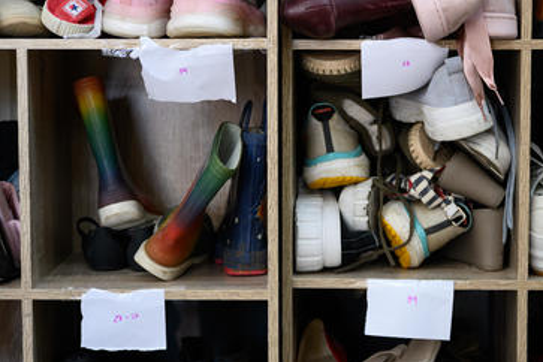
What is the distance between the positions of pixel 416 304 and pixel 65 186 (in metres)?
0.72

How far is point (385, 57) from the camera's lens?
4.16 feet

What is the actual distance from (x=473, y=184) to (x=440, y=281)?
18 cm

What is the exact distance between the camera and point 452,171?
1356mm

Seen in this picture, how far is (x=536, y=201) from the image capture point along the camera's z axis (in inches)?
51.5

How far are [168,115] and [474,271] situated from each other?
0.68 metres

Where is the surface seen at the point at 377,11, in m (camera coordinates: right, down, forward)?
(0.18, -0.28, 1.29)

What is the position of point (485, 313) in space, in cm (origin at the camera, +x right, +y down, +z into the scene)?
(45, 28, 163)

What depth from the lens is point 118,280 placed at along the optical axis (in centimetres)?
137

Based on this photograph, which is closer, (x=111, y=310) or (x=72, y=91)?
(x=111, y=310)

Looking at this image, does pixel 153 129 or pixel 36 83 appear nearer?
pixel 36 83

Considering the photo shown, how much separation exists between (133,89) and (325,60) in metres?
0.46

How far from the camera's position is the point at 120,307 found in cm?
131

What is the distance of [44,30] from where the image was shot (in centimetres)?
136

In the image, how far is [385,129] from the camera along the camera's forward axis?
1.43 meters

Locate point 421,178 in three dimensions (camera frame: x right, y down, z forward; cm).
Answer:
(26, 0, 136)

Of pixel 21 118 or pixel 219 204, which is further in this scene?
pixel 219 204

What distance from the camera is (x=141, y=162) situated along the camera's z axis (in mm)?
1604

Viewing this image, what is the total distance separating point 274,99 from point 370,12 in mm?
218

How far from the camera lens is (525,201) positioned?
1.29 metres

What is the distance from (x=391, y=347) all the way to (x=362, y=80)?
63cm
